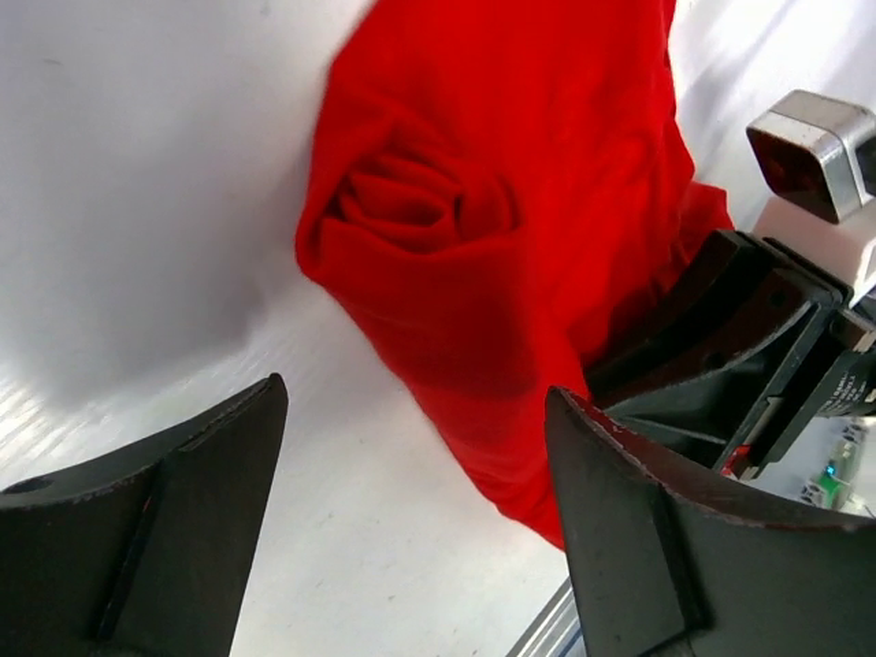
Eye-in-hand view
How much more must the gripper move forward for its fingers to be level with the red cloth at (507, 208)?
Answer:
About 6.5 centimeters.
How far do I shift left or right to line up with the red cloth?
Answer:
Right: 2.9 centimeters.
